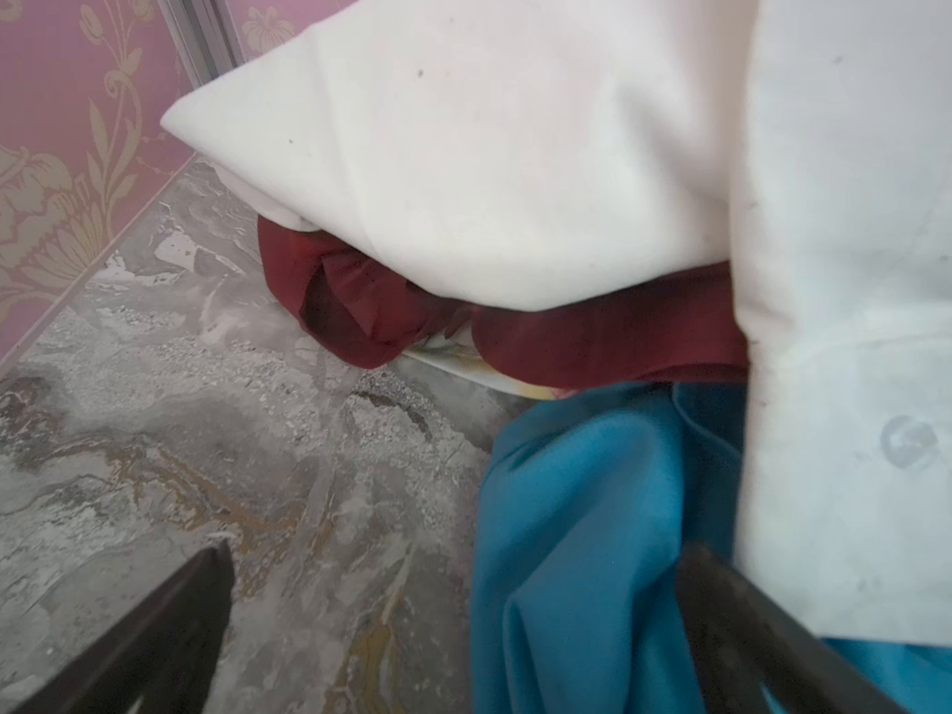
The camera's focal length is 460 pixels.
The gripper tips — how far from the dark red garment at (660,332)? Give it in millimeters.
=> Around 70mm to the dark red garment at (660,332).
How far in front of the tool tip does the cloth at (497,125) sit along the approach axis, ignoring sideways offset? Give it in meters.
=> The cloth at (497,125): 0.055m.
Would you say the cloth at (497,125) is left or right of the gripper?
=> That's right.
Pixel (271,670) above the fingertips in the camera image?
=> No.
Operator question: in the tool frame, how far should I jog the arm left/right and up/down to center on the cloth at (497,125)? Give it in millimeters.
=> Move 12mm to the right and 75mm up.
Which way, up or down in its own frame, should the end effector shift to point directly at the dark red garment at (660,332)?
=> Go up.
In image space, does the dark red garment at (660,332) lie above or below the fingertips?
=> The dark red garment at (660,332) appears above the fingertips in the camera image.
